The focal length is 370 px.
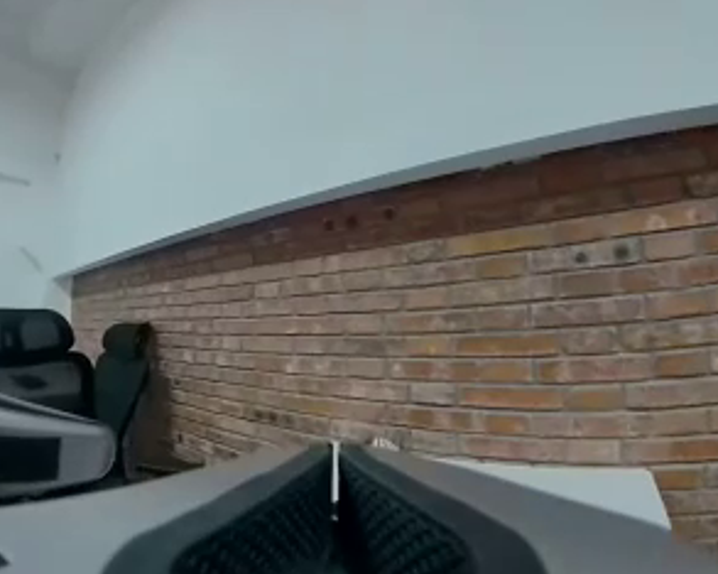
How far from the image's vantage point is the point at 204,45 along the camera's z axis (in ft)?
4.236

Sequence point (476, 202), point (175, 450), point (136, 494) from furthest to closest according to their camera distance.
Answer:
point (175, 450) > point (476, 202) > point (136, 494)

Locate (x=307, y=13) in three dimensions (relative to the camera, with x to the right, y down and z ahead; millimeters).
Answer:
(-152, -863, 992)

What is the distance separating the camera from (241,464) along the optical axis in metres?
0.093

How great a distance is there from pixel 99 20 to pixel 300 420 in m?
2.983

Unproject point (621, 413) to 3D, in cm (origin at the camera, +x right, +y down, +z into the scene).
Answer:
(54.8, 26.7, 67.9)

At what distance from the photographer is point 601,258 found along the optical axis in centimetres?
71.6

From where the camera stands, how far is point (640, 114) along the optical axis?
562 millimetres

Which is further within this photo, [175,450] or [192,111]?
[175,450]

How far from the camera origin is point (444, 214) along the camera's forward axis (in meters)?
0.901

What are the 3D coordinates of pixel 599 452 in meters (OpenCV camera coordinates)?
(0.514, 0.355, 0.694)

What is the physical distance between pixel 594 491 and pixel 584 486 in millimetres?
28

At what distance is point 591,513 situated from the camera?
0.222 ft

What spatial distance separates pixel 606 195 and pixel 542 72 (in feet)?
0.955

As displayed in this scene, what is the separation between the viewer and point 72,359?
108.0 cm

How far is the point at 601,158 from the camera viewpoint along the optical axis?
71.4cm

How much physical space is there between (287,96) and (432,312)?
0.747 m

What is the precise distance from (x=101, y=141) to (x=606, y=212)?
2.436m

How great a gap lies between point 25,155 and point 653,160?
141.64 inches

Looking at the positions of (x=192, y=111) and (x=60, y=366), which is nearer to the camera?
(x=60, y=366)

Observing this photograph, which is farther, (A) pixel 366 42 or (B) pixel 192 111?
(B) pixel 192 111

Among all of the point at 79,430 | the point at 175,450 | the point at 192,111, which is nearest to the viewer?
the point at 79,430

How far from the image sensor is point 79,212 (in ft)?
6.251
